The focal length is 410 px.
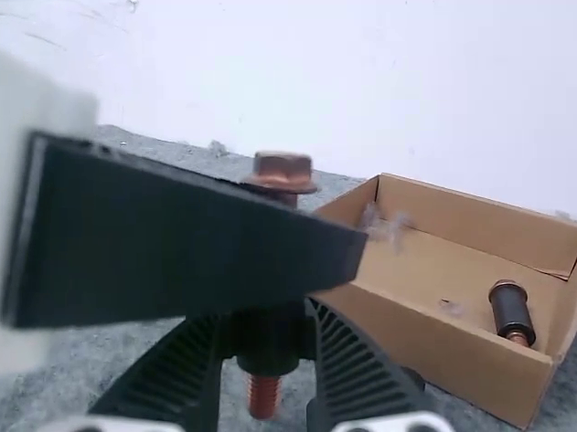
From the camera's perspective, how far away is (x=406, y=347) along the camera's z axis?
0.204 meters

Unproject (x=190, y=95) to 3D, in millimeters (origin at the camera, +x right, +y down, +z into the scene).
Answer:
(-134, -166, 570)

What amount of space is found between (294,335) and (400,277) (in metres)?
0.187

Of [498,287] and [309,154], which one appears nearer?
[498,287]

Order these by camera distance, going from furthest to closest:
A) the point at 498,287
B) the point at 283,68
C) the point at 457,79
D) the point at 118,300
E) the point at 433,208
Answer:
1. the point at 283,68
2. the point at 457,79
3. the point at 433,208
4. the point at 498,287
5. the point at 118,300

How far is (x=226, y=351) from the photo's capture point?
0.112m

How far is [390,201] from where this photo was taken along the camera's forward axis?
13.74 inches

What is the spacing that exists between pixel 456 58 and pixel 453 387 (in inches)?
12.03

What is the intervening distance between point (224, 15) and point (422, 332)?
1.460 ft

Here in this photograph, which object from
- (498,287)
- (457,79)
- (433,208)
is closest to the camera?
(498,287)

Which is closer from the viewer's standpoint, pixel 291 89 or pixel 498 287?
pixel 498 287

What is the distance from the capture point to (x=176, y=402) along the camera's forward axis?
0.081 meters

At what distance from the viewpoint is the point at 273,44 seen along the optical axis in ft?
1.561

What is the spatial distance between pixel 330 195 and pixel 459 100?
15.4 centimetres

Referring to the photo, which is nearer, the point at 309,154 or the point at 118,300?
the point at 118,300

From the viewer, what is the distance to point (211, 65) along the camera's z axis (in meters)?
0.533

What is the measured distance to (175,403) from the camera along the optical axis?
80 mm

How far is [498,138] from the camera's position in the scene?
387mm

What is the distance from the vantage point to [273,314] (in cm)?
11.2

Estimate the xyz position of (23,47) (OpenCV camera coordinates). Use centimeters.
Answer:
(-46.6, -29.8, 73.3)

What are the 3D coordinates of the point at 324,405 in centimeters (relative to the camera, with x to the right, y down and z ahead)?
(0.7, 3.8, 8.3)

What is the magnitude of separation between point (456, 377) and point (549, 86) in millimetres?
287

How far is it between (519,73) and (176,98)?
427 mm
